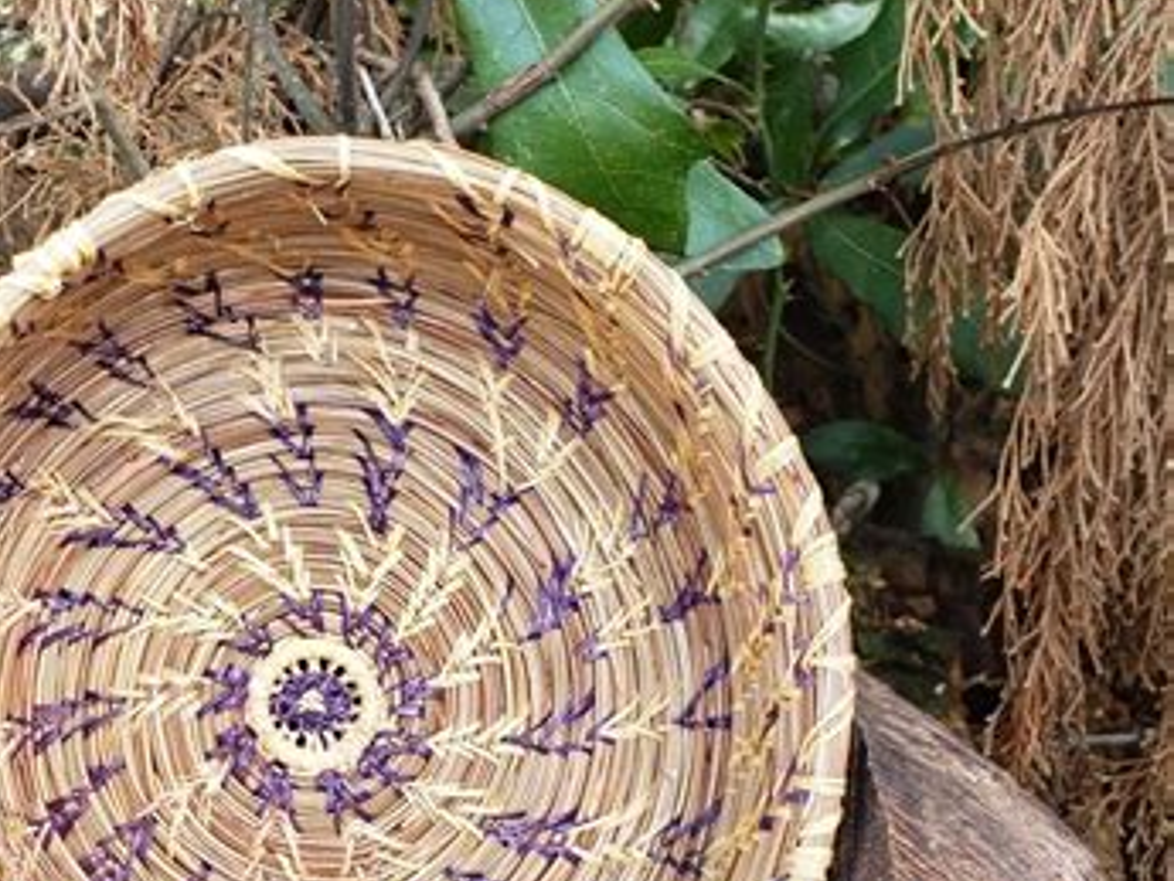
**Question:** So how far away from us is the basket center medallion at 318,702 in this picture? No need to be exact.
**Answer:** 71 cm

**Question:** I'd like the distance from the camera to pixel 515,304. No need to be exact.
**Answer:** 67 cm

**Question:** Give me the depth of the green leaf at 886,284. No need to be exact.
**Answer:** 80 cm

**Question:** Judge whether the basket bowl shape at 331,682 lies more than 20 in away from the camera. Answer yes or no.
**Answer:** yes

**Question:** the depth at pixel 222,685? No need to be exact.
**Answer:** 71 cm

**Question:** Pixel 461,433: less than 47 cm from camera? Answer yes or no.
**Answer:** no

